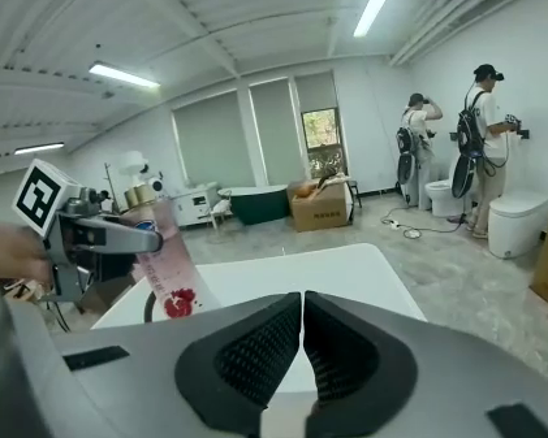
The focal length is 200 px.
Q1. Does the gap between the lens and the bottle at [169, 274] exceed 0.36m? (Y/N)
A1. N.

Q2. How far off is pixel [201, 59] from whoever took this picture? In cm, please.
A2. Approx. 256.2cm.

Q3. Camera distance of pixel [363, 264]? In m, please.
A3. Approx. 1.009m.

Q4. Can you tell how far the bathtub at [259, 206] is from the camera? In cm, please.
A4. Approx. 354.0cm.

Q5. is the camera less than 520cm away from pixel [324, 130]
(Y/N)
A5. Y.

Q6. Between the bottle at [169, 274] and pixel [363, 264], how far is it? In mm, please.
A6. Approx. 1001mm.

